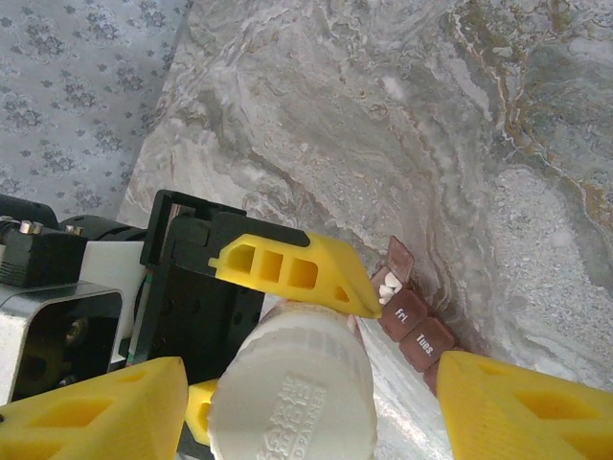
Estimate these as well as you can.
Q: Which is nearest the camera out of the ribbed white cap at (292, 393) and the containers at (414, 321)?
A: the ribbed white cap
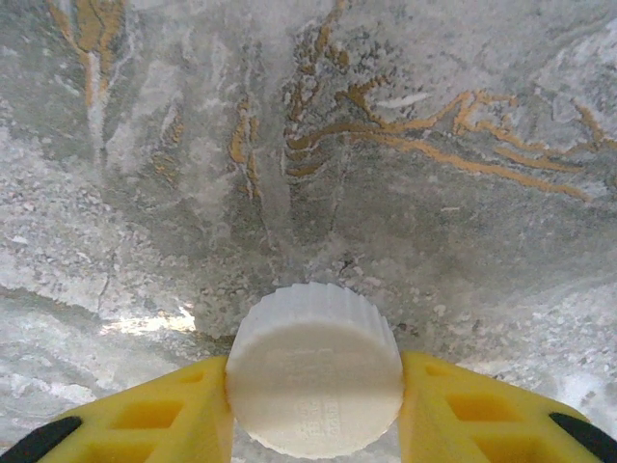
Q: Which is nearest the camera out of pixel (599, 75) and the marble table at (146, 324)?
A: pixel (599, 75)
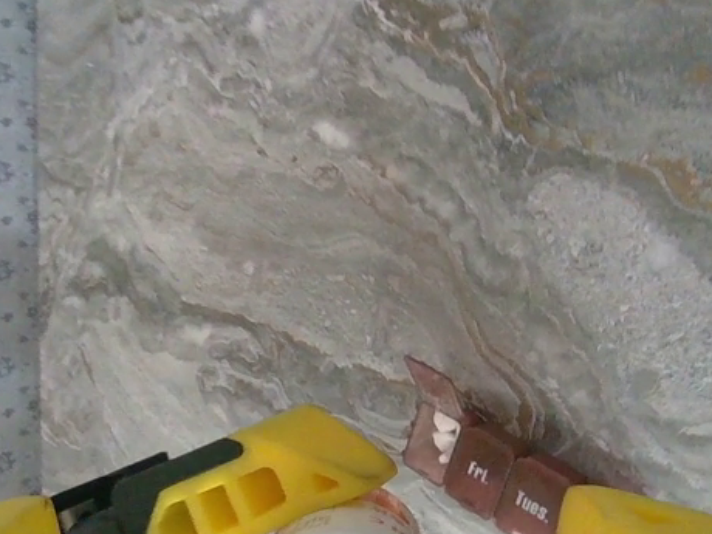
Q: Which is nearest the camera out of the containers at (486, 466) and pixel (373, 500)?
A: pixel (373, 500)
